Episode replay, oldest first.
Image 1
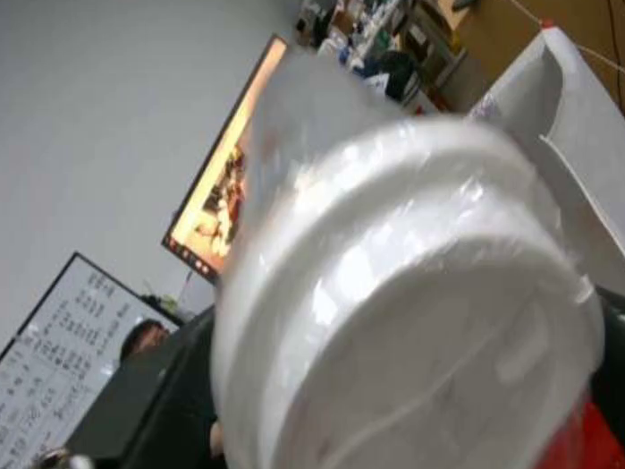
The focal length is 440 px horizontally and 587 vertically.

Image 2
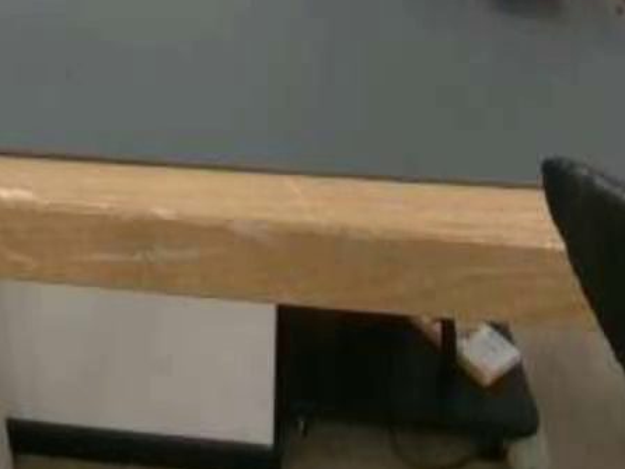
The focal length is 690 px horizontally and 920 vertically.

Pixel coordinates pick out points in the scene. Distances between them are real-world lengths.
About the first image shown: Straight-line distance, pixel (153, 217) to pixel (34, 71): 1.09 m.
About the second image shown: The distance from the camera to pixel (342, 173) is 0.24 m.
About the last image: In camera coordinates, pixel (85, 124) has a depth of 0.25 m.
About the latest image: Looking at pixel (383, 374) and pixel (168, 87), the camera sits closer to pixel (168, 87).
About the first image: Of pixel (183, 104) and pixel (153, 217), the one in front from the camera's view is pixel (153, 217).
